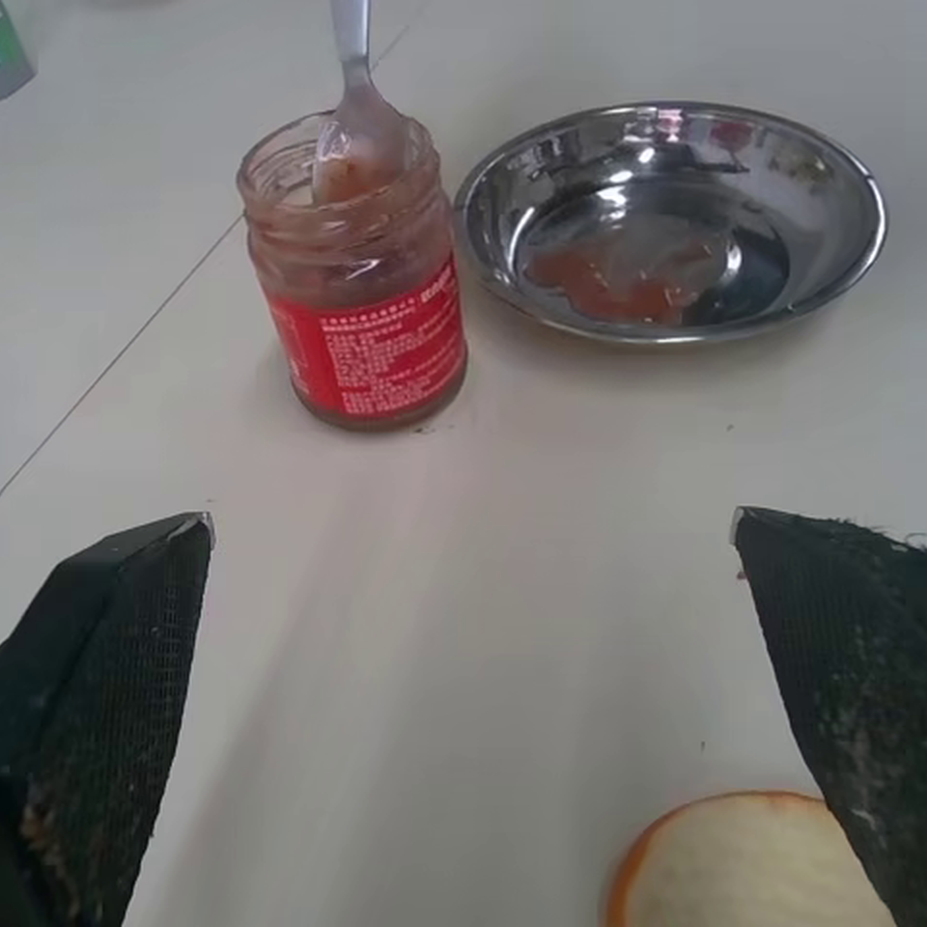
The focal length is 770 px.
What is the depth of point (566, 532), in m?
0.21
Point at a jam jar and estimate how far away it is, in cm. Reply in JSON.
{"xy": [358, 279], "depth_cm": 19.9}
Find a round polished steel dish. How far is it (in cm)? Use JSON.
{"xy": [646, 223], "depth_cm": 29.1}
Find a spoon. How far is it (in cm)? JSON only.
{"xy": [362, 143], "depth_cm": 19.9}
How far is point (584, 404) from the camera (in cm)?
23.9
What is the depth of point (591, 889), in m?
0.15
